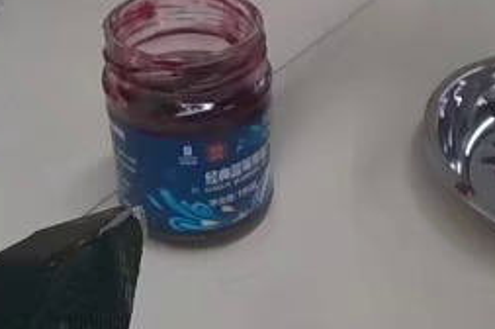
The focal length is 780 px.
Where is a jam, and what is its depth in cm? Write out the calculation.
Pixel: (184, 47)
Edge pixels: (110, 115), (269, 115)
Apparent size = 269 - 110 = 159 px
Actual size ~ 5.3 cm
Distance = focal length * actual size / apparent size = 780 * 5.3 / 159 = 26.0 cm
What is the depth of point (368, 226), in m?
0.300
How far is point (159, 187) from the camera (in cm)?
26.5
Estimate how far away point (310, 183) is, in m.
0.319
